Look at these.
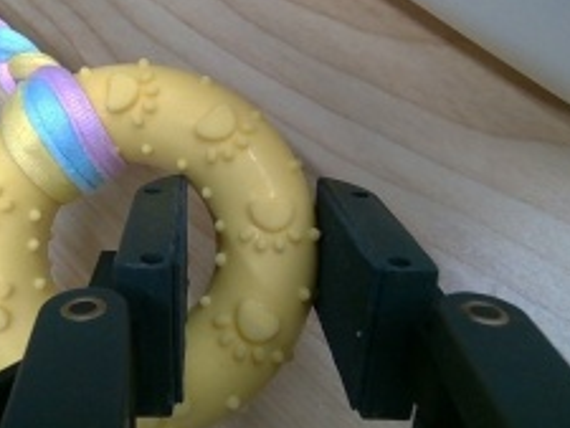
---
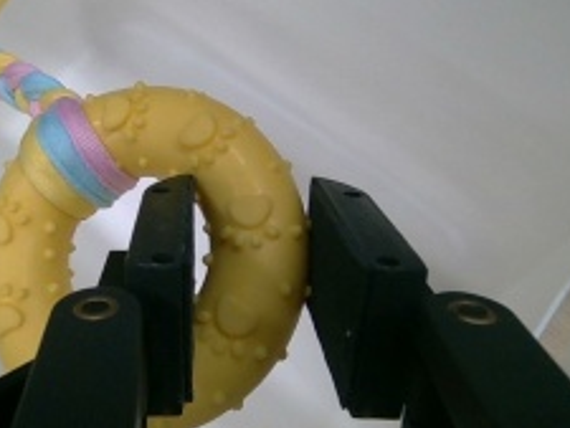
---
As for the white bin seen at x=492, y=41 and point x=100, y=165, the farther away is the white bin seen at x=492, y=41.
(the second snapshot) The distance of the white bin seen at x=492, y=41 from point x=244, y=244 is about 135 millimeters.
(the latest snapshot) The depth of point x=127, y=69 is 292 millimeters.
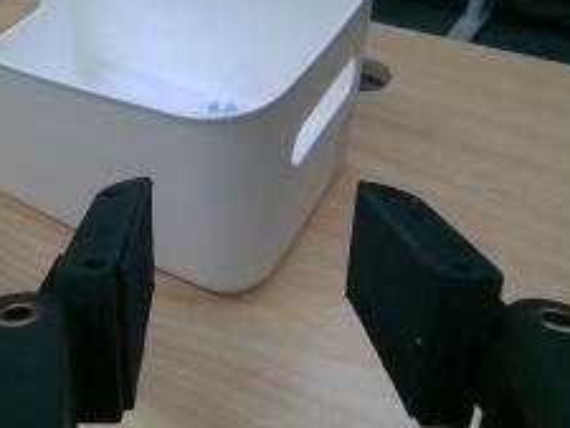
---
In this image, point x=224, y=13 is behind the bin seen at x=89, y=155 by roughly 121 millimeters.
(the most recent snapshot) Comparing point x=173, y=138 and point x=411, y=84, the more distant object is point x=411, y=84.
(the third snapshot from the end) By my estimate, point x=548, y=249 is 134 millimeters from the camera.
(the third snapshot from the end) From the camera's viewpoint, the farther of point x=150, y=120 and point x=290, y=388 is point x=290, y=388.
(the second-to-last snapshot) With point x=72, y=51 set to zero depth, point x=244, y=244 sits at -190 millimeters.
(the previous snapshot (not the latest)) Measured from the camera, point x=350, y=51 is 234 millimeters away.
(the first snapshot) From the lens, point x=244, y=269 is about 91 millimeters away.
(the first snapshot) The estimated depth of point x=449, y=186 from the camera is 136 millimeters.
